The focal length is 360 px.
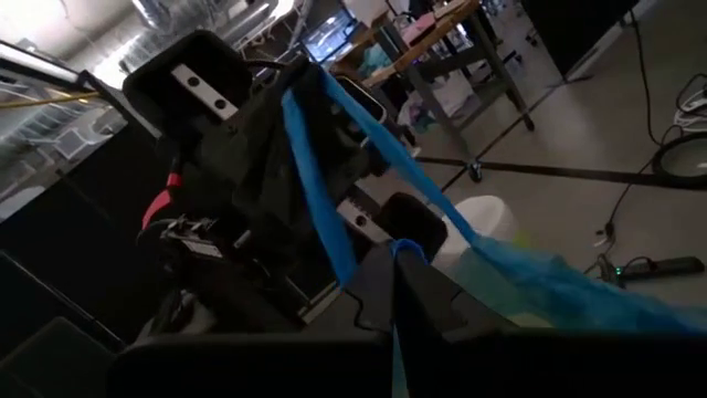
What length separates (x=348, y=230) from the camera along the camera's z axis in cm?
20.3

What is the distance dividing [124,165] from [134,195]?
7.55 inches

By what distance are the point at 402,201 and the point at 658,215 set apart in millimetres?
1639

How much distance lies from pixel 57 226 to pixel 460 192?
2547 mm

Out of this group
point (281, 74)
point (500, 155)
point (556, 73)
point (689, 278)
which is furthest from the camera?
point (556, 73)

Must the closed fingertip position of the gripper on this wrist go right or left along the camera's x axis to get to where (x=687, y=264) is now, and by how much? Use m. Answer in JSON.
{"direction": "right", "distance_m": 1.069}

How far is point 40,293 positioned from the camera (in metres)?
2.030

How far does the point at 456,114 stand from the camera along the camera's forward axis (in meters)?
2.680

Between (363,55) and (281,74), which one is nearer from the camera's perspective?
(281,74)

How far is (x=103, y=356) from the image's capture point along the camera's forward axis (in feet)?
5.877

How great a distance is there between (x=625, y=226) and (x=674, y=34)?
1.814 meters

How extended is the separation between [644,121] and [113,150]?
301.5cm

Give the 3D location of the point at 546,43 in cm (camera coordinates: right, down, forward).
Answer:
(149.3, -124.1, 277.0)

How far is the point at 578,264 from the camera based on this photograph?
1.441 m

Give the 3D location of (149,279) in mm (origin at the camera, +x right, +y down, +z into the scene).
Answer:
(-1261, 472, 2163)

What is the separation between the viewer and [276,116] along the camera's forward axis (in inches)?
5.70

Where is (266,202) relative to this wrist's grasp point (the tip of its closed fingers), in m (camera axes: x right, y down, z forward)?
(-0.055, -0.018, 0.069)

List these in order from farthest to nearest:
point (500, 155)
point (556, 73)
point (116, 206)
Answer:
point (556, 73) → point (500, 155) → point (116, 206)

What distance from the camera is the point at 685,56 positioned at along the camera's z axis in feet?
6.747

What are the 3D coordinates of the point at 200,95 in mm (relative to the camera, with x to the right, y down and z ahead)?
(-87, -60, 200)

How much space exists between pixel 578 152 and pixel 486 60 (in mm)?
976

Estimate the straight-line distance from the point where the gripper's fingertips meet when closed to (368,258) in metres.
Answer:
0.019

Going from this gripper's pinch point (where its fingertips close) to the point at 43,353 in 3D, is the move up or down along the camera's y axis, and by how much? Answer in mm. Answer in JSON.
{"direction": "down", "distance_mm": 755}

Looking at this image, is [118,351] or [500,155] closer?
[118,351]

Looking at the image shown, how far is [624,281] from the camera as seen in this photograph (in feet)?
4.093

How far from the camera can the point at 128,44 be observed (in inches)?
150.59
